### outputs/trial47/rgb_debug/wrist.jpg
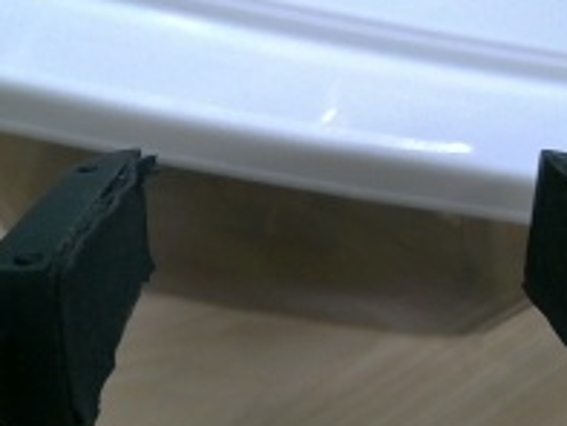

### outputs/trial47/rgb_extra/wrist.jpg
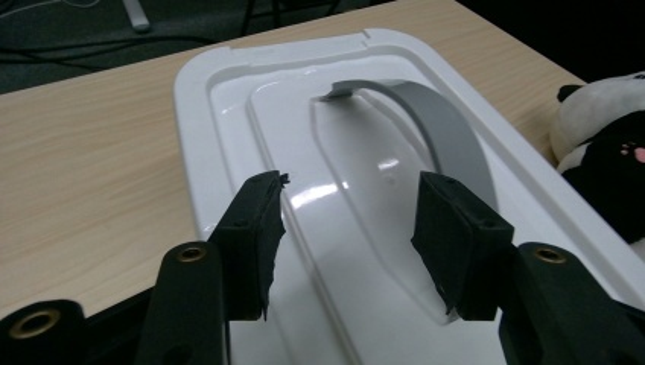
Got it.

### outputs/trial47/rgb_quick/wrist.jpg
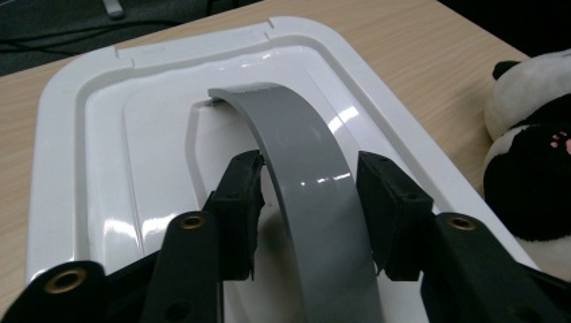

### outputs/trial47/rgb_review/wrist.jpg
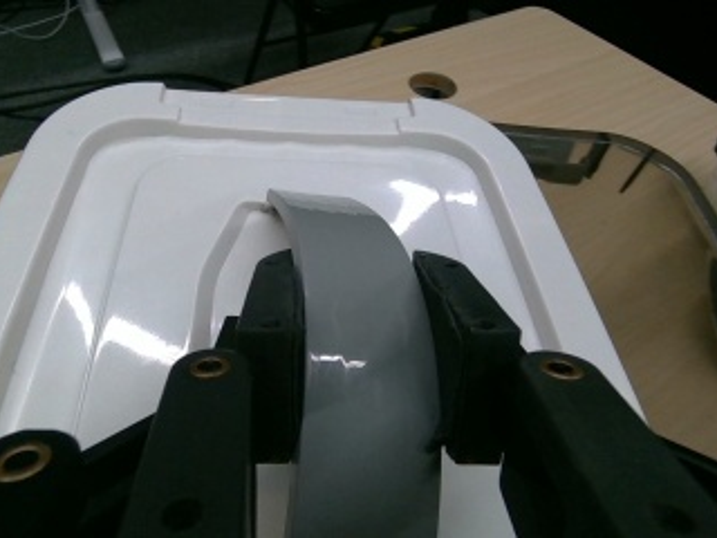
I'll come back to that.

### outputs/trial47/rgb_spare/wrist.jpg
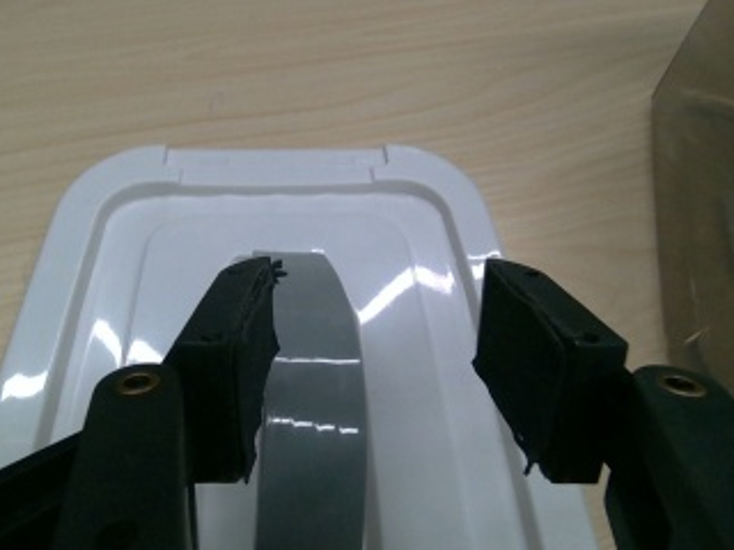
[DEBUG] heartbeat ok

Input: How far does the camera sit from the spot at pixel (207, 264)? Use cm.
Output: About 18.7 centimetres from the camera.
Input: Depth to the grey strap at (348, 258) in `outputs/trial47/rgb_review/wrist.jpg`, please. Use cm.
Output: It's 9.4 centimetres away.
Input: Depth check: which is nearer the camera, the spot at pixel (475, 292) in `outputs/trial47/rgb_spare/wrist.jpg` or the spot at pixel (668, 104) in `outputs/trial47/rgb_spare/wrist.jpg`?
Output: The spot at pixel (475, 292) in `outputs/trial47/rgb_spare/wrist.jpg` is closer.
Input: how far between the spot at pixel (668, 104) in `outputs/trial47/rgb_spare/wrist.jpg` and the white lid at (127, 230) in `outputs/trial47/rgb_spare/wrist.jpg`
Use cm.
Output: My estimate is 26.7 centimetres.
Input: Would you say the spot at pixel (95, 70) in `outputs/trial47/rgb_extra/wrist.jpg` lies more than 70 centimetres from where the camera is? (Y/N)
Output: Y.
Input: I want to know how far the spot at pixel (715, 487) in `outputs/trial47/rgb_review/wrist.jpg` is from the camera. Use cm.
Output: Approximately 6.7 centimetres.
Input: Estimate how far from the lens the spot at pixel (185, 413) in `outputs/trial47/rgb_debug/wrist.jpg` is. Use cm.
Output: I'd estimate 21.7 centimetres.
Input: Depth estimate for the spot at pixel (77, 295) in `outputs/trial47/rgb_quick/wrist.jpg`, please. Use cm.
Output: The spot at pixel (77, 295) in `outputs/trial47/rgb_quick/wrist.jpg` sits about 5.0 centimetres away.
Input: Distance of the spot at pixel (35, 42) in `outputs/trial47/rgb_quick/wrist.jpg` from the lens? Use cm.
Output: 130.7 centimetres or so.
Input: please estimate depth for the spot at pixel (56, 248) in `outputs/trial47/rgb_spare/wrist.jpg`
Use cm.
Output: It's 17.4 centimetres away.
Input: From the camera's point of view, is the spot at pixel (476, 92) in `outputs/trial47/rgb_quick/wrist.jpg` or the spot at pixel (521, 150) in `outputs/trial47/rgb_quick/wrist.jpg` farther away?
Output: It's the spot at pixel (476, 92) in `outputs/trial47/rgb_quick/wrist.jpg`.
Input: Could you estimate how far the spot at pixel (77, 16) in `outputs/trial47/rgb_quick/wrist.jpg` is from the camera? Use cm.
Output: Its depth is about 142.7 centimetres.
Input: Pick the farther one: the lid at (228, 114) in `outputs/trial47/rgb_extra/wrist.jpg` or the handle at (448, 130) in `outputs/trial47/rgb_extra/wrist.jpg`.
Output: The more distant is the lid.
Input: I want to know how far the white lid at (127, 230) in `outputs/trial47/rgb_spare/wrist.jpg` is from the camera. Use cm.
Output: 19.2 centimetres, roughly.
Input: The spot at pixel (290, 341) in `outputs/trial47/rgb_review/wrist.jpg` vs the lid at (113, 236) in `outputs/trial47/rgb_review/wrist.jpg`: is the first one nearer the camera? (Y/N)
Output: Y.
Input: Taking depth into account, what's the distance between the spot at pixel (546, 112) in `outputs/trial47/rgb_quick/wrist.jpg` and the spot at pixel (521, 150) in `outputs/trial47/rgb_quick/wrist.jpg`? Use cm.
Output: 8.3 centimetres
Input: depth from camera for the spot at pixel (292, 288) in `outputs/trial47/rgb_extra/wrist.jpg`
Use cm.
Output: 11.0 centimetres, roughly.
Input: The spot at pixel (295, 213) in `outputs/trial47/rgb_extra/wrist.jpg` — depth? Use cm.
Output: Estimated at 13.6 centimetres.
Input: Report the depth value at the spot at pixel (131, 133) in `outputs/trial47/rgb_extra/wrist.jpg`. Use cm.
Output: I'd estimate 32.4 centimetres.
